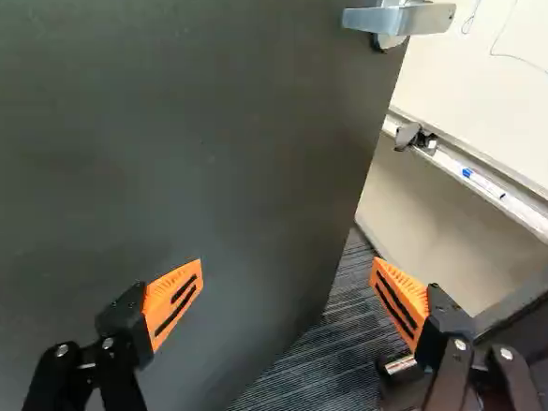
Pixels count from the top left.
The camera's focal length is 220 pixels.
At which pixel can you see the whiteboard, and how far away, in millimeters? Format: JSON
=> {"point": [499, 44], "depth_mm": 510}
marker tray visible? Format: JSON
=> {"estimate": true}
